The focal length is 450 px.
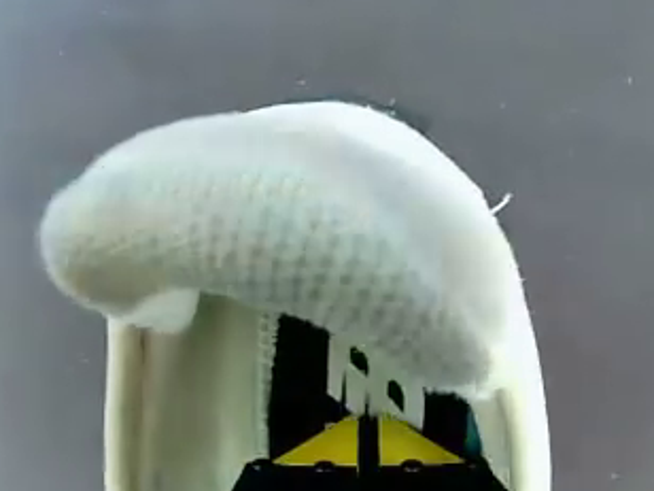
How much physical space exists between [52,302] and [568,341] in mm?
202

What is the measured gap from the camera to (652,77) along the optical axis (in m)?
0.14

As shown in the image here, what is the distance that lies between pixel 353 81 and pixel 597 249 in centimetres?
10.5

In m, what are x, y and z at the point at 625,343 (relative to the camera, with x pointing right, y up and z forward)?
(0.106, -0.036, 0.133)

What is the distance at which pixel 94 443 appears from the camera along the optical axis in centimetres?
15.9

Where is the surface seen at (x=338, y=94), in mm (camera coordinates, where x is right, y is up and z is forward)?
(4, 53, 154)

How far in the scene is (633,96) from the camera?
0.14 m

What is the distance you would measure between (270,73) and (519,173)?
0.10 metres

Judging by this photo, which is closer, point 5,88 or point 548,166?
point 548,166

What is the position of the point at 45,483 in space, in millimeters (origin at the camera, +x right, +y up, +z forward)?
(-138, -112, 162)

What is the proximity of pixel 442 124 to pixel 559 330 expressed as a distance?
82mm

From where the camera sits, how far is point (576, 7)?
5.62 inches

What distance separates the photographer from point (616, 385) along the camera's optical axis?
0.432 feet

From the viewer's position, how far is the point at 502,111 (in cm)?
14.5

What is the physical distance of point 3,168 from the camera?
0.574 feet

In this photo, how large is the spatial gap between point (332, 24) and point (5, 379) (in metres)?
0.21

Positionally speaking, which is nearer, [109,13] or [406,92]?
[406,92]

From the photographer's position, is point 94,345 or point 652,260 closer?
point 652,260

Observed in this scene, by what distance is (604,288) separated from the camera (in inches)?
5.33

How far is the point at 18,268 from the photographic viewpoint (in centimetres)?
17.0

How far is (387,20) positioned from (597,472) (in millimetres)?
189
